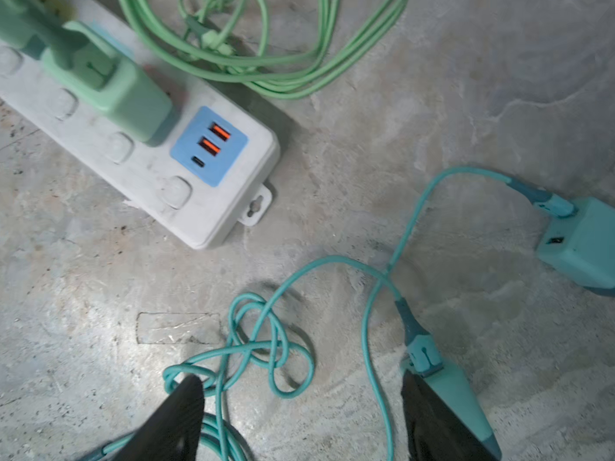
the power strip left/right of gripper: left
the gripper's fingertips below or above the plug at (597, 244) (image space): below
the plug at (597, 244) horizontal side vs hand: right
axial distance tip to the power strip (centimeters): 9.3
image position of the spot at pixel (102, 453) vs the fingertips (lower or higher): lower
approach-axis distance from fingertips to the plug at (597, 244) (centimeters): 8.1
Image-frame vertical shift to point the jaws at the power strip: up
